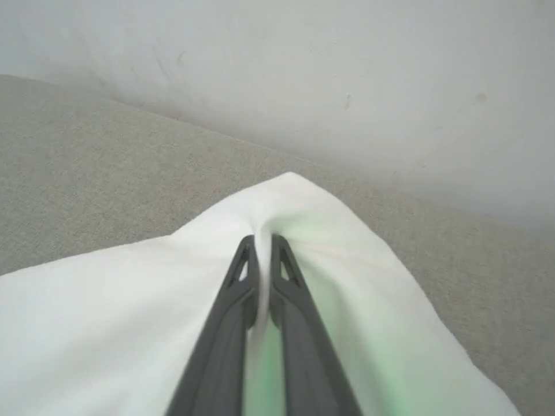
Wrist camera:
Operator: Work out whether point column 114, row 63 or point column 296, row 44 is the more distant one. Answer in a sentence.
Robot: Between point column 114, row 63 and point column 296, row 44, the greater distance from the camera belongs to point column 114, row 63.
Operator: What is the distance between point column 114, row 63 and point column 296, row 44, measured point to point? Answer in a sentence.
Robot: A straight line from point column 114, row 63 to point column 296, row 44 would be 29.6 centimeters long.
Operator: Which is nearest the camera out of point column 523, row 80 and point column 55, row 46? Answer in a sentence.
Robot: Depth-wise, of point column 523, row 80 and point column 55, row 46, the nearer is point column 523, row 80.
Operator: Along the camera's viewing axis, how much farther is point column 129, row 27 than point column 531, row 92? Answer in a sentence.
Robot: The extra depth of point column 129, row 27 over point column 531, row 92 is 8.8 centimeters.
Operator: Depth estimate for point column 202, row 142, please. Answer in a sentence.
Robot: Seen from the camera, point column 202, row 142 lies at a depth of 30.3 centimeters.
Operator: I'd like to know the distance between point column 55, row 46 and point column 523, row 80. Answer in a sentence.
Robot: The distance from point column 55, row 46 to point column 523, row 80 is 61.8 centimeters.
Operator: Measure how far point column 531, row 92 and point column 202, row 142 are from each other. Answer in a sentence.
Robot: From point column 531, row 92 to point column 202, row 142 it is 32.1 centimeters.
